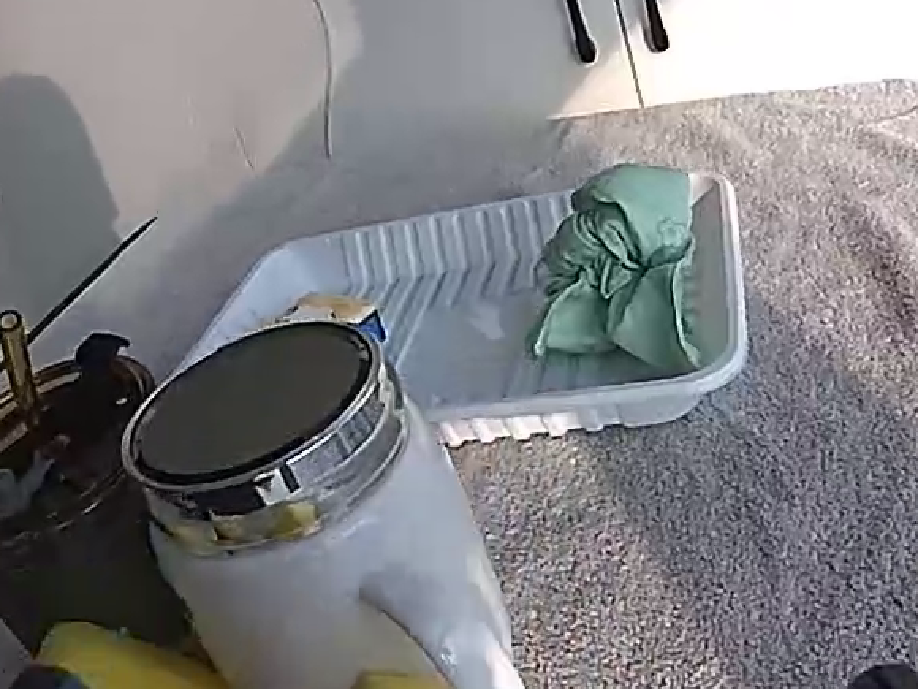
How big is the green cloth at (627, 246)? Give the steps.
True size: about 7.9 cm
Edge pixels: (615, 348), (637, 165)
Size in the image = sqrt((637 - 615)^2 + (348 - 165)^2) = 184 px
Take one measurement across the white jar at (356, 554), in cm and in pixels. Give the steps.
True size: about 8.0 cm
Edge pixels: (196, 627), (467, 504)
Size in the image = sqrt((467 - 196)^2 + (627 - 504)^2) = 298 px
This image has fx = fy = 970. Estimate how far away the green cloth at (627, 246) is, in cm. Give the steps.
Distance = focal length * true size / size in the image = 970 * 7.9 / 184 = 41.6 cm
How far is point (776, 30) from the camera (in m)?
0.70
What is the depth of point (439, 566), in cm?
24.0
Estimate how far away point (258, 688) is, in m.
0.25
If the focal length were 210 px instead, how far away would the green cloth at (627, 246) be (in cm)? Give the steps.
Distance = focal length * true size / size in the image = 210 * 7.9 / 184 = 9.0 cm
